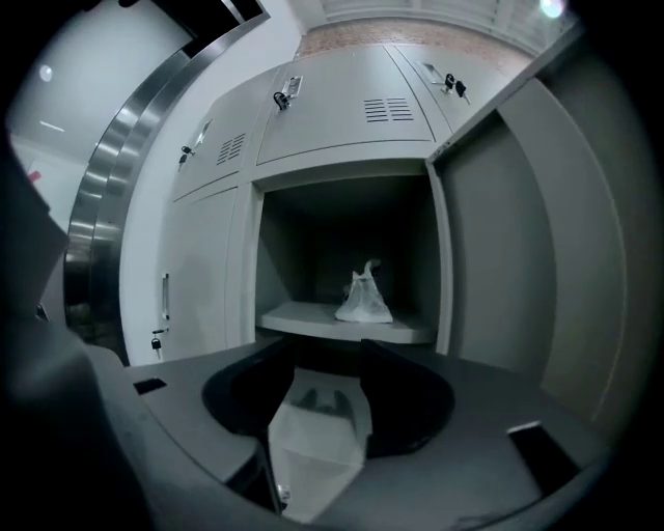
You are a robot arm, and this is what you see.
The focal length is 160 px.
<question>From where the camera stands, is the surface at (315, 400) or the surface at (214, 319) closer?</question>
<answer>the surface at (214, 319)</answer>
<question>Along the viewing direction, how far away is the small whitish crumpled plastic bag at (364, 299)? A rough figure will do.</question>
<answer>0.24m</answer>
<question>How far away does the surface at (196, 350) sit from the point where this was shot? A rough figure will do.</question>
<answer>0.22m</answer>
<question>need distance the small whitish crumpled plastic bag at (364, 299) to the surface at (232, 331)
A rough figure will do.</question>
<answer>0.21m</answer>
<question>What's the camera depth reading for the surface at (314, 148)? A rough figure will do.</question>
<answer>0.19m</answer>
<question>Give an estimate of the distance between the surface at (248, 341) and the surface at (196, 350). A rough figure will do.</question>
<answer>0.14m</answer>
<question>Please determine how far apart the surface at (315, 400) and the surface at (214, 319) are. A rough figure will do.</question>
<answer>0.28m</answer>
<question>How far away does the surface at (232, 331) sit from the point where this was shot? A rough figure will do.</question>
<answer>0.20m</answer>
